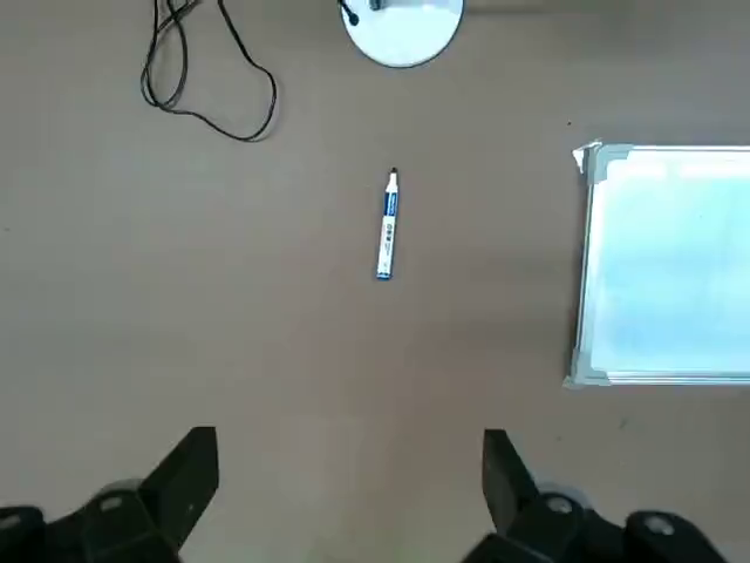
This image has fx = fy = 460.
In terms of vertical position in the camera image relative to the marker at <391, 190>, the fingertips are further down.
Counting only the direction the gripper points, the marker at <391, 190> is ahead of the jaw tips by 0.414 m.
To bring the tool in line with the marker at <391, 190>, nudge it right.
